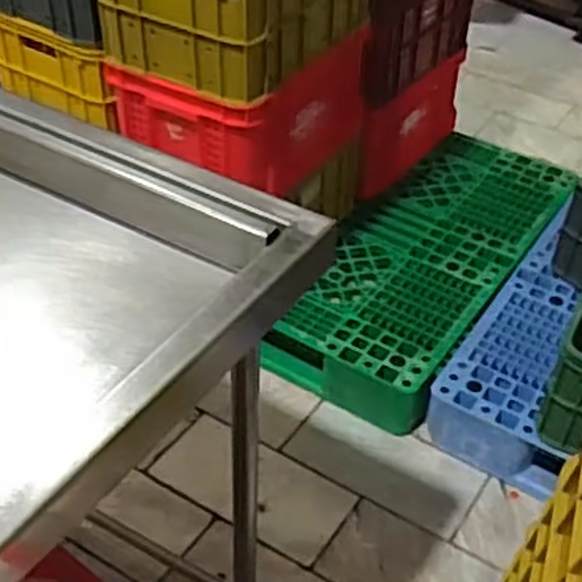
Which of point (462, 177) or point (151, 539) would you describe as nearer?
point (151, 539)

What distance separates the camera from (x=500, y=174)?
2330 mm

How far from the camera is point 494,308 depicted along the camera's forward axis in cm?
190.6

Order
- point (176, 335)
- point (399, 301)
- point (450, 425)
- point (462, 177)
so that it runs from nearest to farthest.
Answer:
1. point (176, 335)
2. point (450, 425)
3. point (399, 301)
4. point (462, 177)

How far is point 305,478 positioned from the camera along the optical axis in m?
1.76

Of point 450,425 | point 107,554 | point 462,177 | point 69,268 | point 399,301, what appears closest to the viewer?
point 69,268

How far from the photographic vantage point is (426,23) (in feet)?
6.84

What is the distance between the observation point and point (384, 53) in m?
2.00

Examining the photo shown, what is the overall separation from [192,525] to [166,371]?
3.000ft

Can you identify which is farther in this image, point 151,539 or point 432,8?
point 432,8

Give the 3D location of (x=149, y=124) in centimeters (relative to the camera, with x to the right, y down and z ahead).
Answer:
(-27.9, -32.8, 170.7)

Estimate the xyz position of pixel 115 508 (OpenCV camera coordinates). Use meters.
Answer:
(-0.329, 0.409, 1.570)

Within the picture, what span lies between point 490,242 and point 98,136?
4.010 feet

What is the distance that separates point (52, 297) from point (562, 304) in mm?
1320

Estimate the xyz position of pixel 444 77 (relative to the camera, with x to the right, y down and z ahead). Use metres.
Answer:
(0.410, -0.569, 2.282)

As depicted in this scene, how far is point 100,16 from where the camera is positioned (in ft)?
5.36

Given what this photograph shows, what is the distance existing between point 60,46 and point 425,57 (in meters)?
0.90

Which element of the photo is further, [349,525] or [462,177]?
[462,177]

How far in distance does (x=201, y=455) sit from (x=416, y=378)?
1.587 ft

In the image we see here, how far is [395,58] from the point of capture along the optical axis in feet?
6.70

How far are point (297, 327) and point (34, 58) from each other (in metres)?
0.81

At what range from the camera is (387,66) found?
203.4 centimetres

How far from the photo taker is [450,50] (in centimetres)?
225.7
